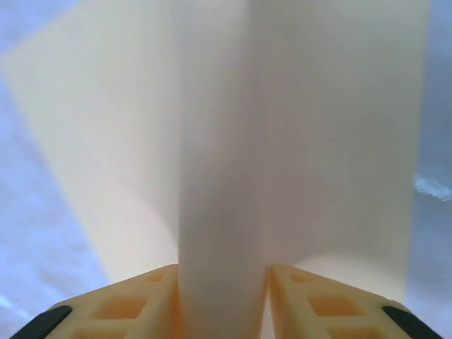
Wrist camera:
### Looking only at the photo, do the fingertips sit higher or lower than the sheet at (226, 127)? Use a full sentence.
The fingertips are lower in the photo.

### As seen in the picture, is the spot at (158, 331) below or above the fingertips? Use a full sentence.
In the picture, the spot at (158, 331) is below the fingertips.

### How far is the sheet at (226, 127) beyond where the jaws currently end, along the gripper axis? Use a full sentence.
Along the tool axis, the sheet at (226, 127) sits beyond the tool tip by 0.030 meters.

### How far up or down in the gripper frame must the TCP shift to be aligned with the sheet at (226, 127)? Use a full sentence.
Seen from the wrist camera, the sheet at (226, 127) sits off the gripper axis vertically, at 0.043 meters up.

